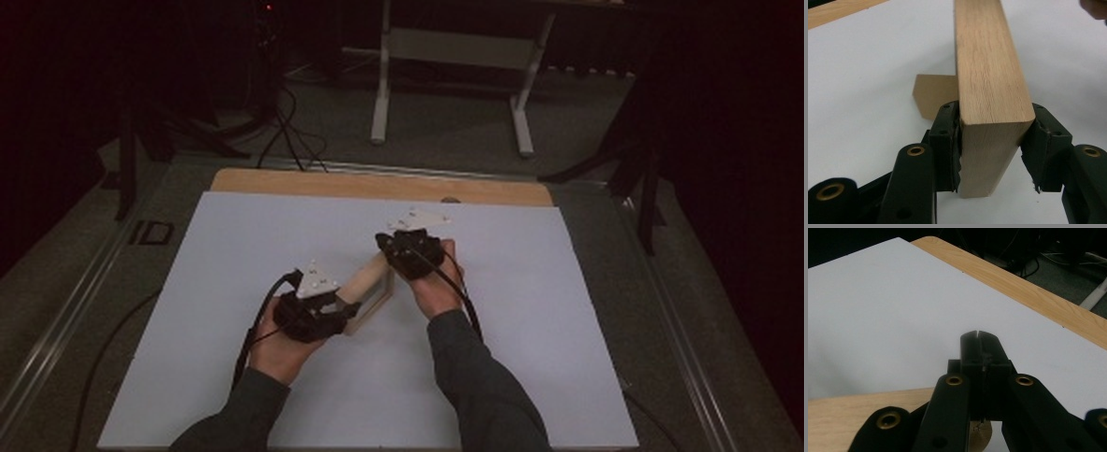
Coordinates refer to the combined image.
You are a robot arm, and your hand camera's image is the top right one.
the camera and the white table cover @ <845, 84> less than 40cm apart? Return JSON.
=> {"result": true}
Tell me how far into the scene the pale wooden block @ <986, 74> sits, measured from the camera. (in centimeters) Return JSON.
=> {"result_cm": 7.6}
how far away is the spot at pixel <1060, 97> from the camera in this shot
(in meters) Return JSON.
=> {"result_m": 0.226}
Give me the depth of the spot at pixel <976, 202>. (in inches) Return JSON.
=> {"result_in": 6.6}
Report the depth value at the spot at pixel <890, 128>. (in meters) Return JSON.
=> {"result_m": 0.210}
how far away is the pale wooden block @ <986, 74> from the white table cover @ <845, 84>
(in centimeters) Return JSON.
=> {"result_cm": 22.0}
